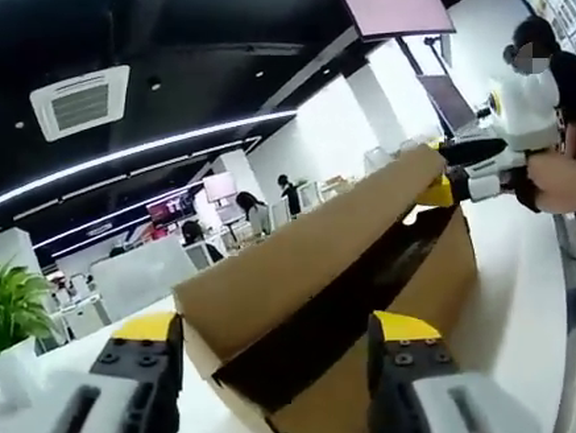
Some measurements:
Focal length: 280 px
What's the as-the-crow-flies distance from the surface at (92, 155) to the surface at (48, 258)?
8.6 ft
Which is the more distant of the surface at (249, 297) and the surface at (102, 160)?
The surface at (102, 160)
Next, the distance between the surface at (173, 166) and the surface at (249, 297).
19.3 ft
